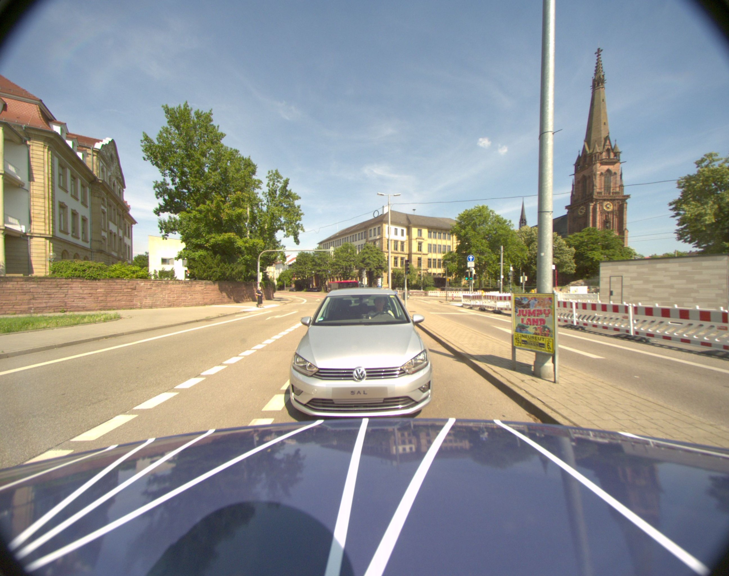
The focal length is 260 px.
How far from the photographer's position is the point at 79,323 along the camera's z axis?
11.0 meters

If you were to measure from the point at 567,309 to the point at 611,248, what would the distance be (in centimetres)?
8518

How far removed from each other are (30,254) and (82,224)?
9429 mm

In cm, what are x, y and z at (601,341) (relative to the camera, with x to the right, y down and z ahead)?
(755, 161, 820)

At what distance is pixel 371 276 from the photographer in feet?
210

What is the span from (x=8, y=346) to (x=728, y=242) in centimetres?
6061

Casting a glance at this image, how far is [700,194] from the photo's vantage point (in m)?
35.6

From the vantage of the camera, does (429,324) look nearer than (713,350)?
No

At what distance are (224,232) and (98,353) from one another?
69.2 ft

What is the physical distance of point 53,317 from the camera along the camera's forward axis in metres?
13.4

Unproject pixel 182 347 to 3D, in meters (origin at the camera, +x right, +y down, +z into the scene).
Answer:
(-5.70, 1.75, 7.94)

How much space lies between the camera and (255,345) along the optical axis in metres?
7.90

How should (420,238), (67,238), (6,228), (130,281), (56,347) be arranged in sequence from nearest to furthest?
1. (56,347)
2. (130,281)
3. (6,228)
4. (67,238)
5. (420,238)

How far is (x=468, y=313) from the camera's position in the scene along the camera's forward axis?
17.2m

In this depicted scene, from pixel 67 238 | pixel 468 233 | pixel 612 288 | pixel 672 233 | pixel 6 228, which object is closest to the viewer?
pixel 612 288

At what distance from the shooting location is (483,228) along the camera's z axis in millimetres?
55490

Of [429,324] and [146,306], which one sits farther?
[146,306]

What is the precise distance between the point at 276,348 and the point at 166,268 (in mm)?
80054

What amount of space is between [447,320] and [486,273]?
1934 inches

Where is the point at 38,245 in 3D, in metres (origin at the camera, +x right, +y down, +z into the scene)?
(-29.06, -4.04, 22.73)

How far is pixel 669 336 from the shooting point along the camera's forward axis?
28.7 ft

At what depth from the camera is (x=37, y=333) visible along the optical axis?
9.27m

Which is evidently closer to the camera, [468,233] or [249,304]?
[249,304]
